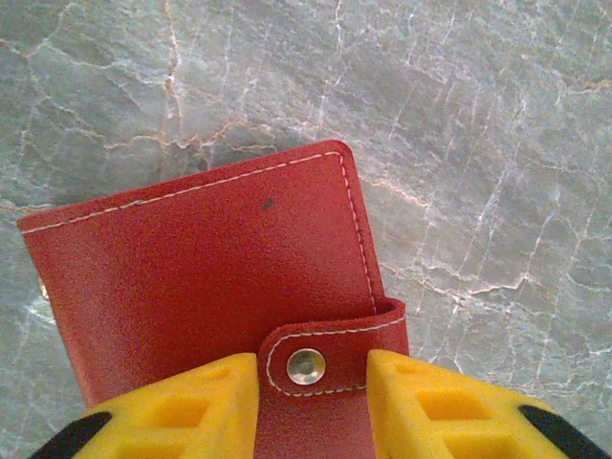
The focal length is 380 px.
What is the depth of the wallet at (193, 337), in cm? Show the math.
True size ≈ 7.6 cm
Edge pixels: (74, 368), (383, 290)
Apparent size = √((383 − 74)² + (368 − 290)²) = 319 px
Depth = focal length × true size ÷ apparent size = 380 × 7.6 ÷ 319 = 9.1 cm
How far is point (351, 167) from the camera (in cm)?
8.8
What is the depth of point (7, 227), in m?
0.091
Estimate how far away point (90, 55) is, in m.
0.088
